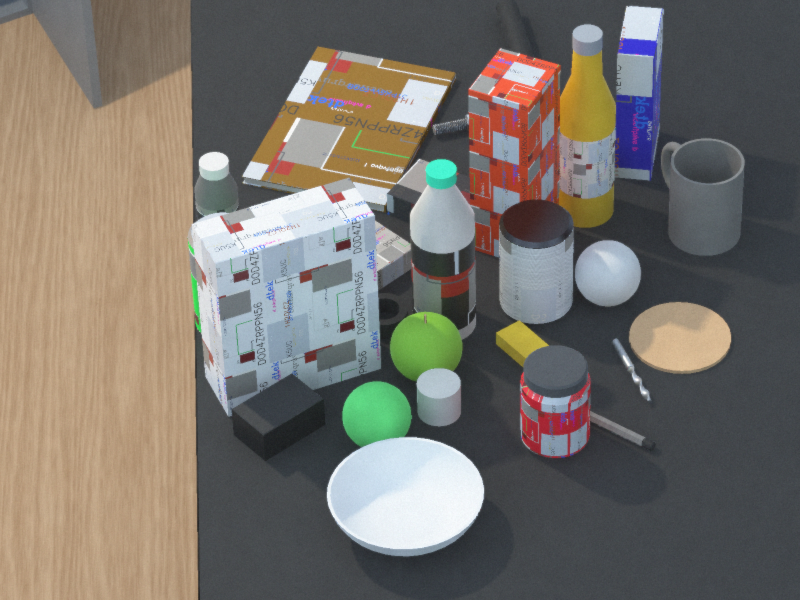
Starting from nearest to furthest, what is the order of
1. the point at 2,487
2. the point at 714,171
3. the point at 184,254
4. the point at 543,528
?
the point at 543,528, the point at 714,171, the point at 2,487, the point at 184,254

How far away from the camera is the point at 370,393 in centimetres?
312.0

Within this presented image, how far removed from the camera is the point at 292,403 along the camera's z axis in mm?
3155

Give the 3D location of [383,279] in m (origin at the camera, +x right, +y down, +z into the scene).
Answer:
(-0.017, -0.021, 3.325)

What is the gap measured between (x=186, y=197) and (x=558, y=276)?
1.56 m

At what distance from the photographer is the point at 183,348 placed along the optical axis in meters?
4.49

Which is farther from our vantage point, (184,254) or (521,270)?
(184,254)

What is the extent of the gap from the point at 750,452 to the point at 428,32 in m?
0.74

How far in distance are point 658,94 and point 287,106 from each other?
16.07 inches

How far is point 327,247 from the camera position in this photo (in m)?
3.11

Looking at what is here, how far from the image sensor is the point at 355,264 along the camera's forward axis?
3137mm

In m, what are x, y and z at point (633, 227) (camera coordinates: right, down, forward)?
(0.243, -0.076, 3.392)

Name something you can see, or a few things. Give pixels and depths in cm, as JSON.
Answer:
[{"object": "bowl", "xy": [405, 496], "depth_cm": 310.3}, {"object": "bottle", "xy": [587, 134], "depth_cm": 331.0}]

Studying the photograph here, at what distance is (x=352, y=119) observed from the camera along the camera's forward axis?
352.2 cm

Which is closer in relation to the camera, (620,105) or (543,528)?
(543,528)

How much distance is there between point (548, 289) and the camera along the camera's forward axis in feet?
10.66

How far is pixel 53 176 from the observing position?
187.79 inches

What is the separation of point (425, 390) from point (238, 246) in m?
0.24
